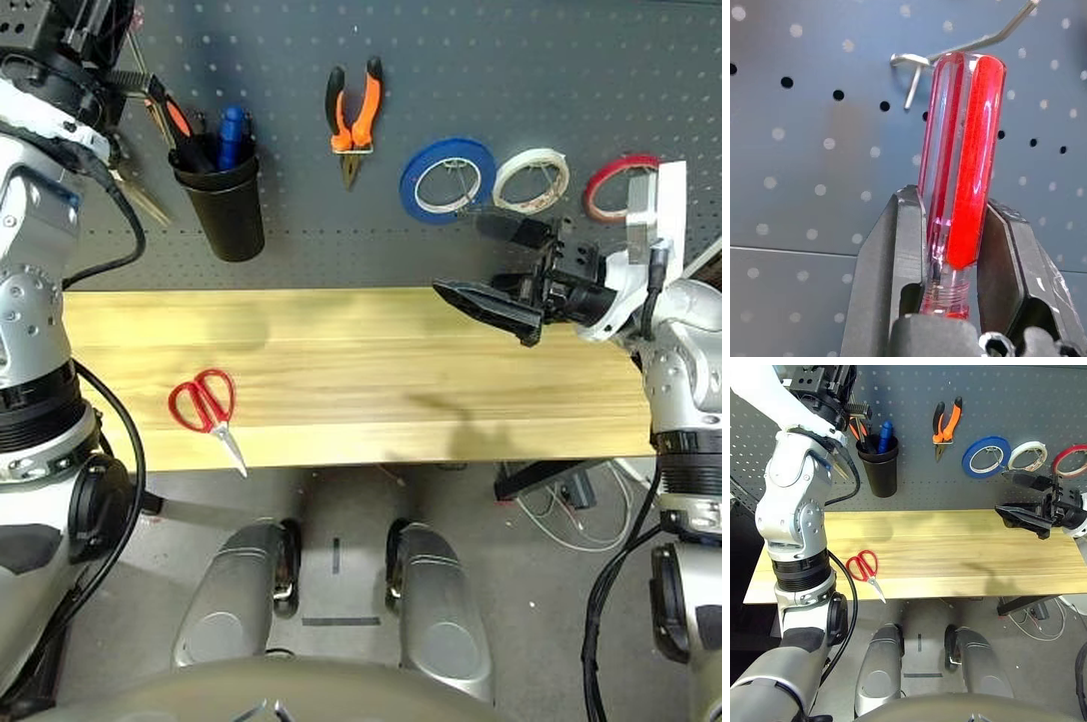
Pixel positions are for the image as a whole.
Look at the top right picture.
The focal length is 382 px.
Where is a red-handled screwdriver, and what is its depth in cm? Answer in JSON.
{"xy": [961, 159], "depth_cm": 15.7}
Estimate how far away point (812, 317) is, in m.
0.222
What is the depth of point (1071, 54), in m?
0.243
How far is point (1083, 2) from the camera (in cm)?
23.8
